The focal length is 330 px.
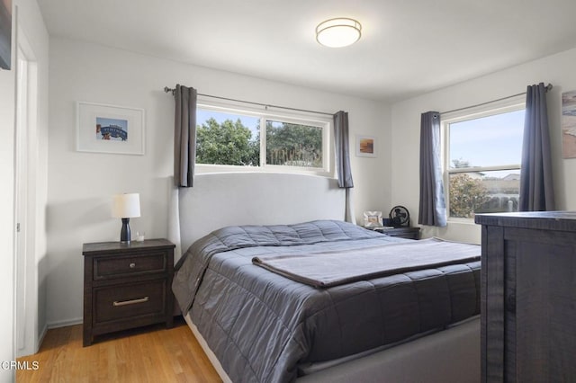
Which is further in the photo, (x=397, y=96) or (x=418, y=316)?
(x=397, y=96)

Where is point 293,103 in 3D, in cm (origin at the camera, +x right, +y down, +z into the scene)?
(7, -103, 387)

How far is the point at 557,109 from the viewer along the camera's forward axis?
9.83 ft

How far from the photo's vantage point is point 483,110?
3566 millimetres

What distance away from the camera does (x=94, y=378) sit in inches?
78.3

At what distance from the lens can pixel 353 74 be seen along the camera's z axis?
3533mm

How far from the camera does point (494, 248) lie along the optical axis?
76cm

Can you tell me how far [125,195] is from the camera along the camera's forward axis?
106 inches

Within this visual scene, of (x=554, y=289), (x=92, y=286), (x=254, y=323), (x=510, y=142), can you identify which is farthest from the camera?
(x=510, y=142)

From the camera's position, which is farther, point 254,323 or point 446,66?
point 446,66

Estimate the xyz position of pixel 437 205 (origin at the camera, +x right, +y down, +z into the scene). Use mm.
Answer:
(1790, 167, 3918)

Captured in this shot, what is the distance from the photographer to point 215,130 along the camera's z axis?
138 inches

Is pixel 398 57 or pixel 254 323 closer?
pixel 254 323

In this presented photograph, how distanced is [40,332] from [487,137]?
180 inches

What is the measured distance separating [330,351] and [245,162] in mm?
2543

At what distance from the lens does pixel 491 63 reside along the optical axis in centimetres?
321

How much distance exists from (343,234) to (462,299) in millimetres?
1641

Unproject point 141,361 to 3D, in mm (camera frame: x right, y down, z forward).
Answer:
(-973, 1135, 2182)

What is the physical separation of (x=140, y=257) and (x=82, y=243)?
62cm

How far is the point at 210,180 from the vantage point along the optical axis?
322cm

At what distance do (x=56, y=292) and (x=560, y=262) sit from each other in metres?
3.29

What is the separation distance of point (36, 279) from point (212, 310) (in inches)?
53.9

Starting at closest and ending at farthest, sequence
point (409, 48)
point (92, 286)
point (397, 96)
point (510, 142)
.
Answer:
point (92, 286) < point (409, 48) < point (510, 142) < point (397, 96)
